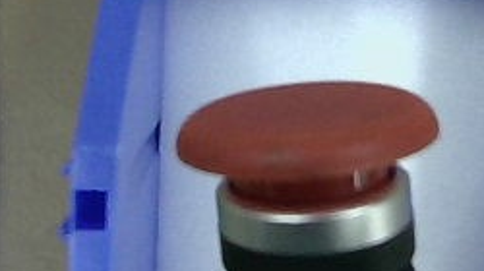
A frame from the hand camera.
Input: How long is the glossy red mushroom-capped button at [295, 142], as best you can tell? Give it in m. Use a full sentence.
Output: The longest side of the glossy red mushroom-capped button at [295, 142] is approximately 0.04 meters.
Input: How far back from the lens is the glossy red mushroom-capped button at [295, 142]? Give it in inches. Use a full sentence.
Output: From the lens, the glossy red mushroom-capped button at [295, 142] is about 5 inches away.
